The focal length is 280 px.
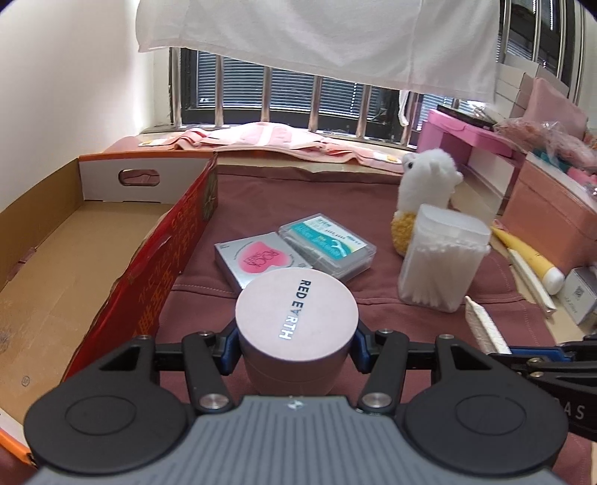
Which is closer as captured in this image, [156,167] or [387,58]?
[156,167]

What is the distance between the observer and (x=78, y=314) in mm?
181

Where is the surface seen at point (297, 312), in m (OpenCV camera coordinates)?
(0.000, 0.026, 0.116)

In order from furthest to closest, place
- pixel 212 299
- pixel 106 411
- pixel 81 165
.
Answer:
1. pixel 81 165
2. pixel 212 299
3. pixel 106 411

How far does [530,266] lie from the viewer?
0.28 meters

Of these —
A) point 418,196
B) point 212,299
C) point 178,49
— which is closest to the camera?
point 212,299

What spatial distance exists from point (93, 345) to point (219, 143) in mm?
544

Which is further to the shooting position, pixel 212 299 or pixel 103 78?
pixel 103 78

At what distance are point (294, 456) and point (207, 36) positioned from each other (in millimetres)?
745

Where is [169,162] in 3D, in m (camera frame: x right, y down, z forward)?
(-0.158, -0.110, 0.307)

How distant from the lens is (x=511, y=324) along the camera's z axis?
215mm

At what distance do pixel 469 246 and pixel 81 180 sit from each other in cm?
48.3

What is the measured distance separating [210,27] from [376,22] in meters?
0.39

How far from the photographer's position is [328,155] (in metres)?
0.56

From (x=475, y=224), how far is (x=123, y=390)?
254mm

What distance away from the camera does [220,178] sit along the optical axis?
1.311 ft

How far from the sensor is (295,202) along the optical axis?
0.36m

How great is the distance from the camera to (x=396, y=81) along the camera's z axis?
1.833 ft

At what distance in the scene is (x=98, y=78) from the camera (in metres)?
0.45

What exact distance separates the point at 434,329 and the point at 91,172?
0.46 m

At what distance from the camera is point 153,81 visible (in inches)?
27.36

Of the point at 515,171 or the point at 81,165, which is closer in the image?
the point at 81,165

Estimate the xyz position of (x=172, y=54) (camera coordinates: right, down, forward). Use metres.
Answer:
(-0.345, -0.547, 0.575)
